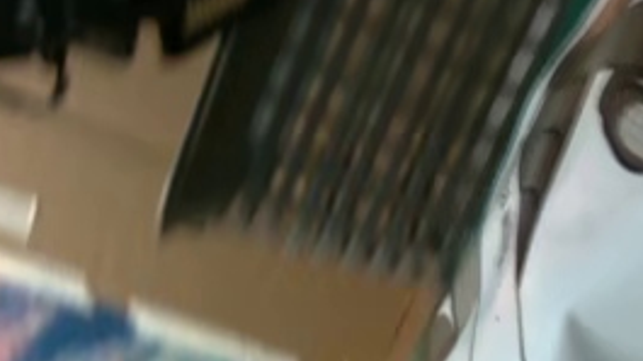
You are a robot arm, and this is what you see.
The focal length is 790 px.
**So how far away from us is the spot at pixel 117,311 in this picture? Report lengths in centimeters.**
105.1 centimeters, roughly.

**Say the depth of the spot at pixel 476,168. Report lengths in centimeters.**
Maybe 59.5 centimeters.

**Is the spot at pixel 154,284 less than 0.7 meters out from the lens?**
no

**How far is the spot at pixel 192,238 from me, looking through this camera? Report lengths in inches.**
Approximately 40.2 inches.

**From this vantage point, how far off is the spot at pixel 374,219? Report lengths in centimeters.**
The spot at pixel 374,219 sits about 60.6 centimeters away.

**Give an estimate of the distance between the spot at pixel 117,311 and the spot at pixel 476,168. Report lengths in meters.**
Roughly 0.620 meters.

